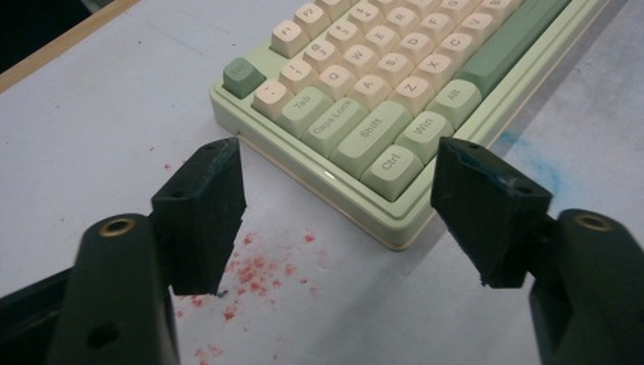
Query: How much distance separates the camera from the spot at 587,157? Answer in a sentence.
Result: The z-distance from the camera to the spot at 587,157 is 15.2 centimetres.
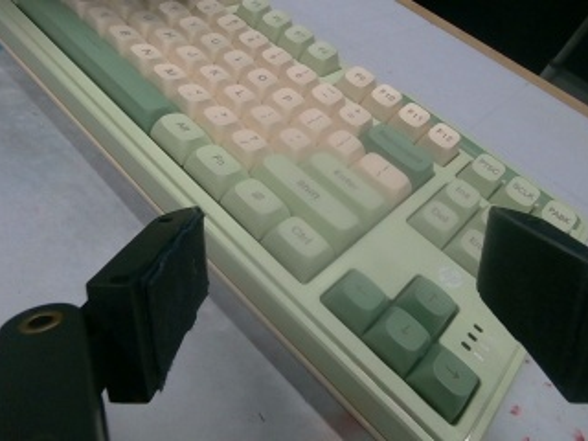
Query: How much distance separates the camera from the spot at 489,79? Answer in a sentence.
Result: The z-distance from the camera to the spot at 489,79 is 35.9 centimetres.
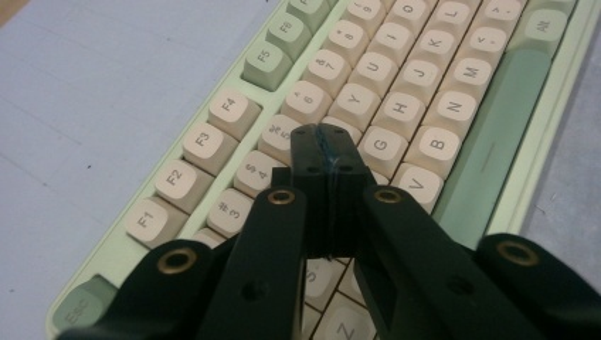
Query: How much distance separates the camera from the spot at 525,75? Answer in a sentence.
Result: The z-distance from the camera to the spot at 525,75 is 12.5 centimetres.
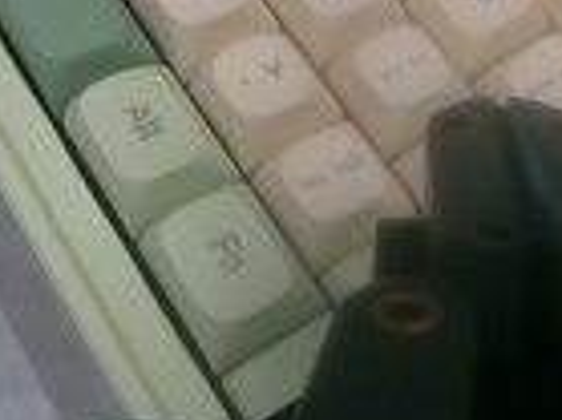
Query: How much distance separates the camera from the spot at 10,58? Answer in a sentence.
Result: The z-distance from the camera to the spot at 10,58 is 14.4 centimetres.
